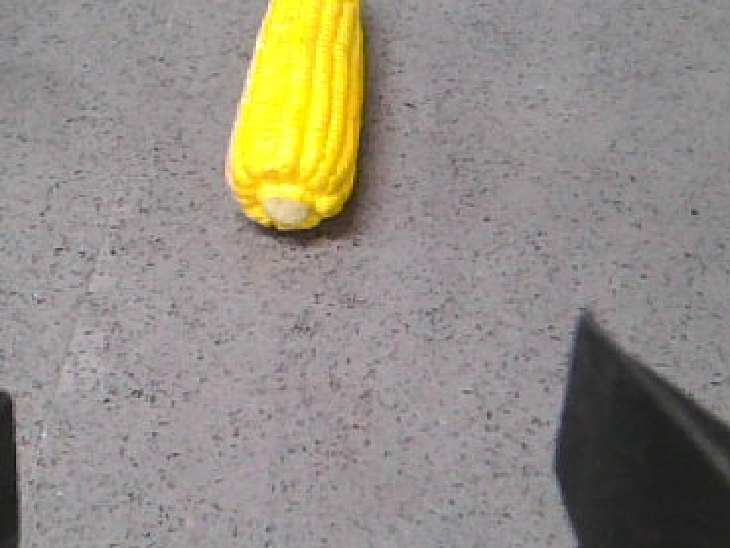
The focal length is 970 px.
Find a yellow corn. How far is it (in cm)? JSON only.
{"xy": [296, 129], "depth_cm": 37.1}
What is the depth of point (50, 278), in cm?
37.9
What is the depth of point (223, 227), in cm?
39.6
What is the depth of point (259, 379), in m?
0.344
